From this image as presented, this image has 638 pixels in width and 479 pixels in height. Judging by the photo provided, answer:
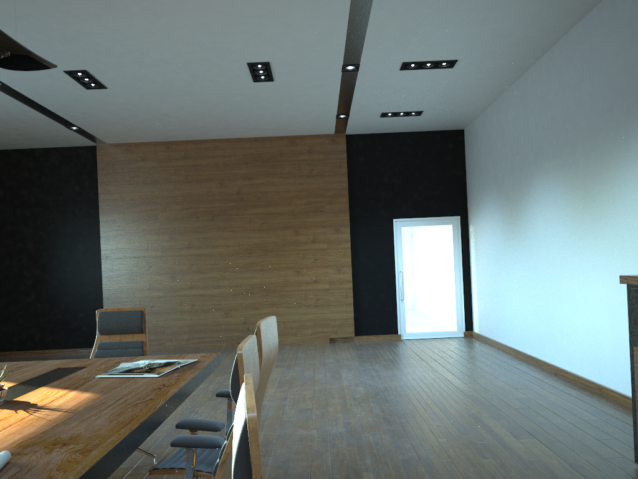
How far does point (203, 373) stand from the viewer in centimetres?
333

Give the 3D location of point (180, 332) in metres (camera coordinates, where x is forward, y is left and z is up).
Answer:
(9.78, 2.44, -1.19)

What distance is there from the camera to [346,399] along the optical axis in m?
5.67

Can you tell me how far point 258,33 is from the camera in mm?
5480

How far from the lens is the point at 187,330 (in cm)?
978

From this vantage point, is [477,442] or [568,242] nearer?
[477,442]

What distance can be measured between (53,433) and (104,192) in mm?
8428

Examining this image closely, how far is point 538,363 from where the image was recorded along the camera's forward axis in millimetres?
6890

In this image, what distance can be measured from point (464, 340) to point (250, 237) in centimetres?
413

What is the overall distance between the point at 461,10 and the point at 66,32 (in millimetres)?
3758

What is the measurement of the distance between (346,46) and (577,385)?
4.36m

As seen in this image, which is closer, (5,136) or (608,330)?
(608,330)

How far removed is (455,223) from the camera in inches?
390

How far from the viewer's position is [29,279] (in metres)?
9.88

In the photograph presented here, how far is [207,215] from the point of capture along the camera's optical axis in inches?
385

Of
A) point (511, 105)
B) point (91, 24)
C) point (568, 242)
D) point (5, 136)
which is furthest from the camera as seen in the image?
point (5, 136)

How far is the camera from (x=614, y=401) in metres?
5.13

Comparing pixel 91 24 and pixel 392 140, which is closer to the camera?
pixel 91 24

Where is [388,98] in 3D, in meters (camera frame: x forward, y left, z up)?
(7.86, -0.99, 2.36)

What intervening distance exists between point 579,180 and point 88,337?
8.30 metres

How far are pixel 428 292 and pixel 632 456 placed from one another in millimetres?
6231

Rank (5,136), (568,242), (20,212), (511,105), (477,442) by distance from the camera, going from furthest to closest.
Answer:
(20,212) → (5,136) → (511,105) → (568,242) → (477,442)

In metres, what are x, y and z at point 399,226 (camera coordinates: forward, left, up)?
(9.89, -1.45, 0.70)
